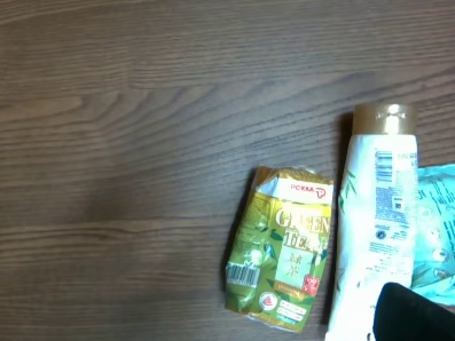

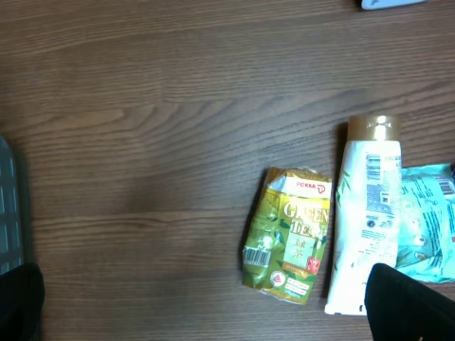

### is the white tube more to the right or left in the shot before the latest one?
right

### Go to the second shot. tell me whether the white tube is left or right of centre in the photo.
right

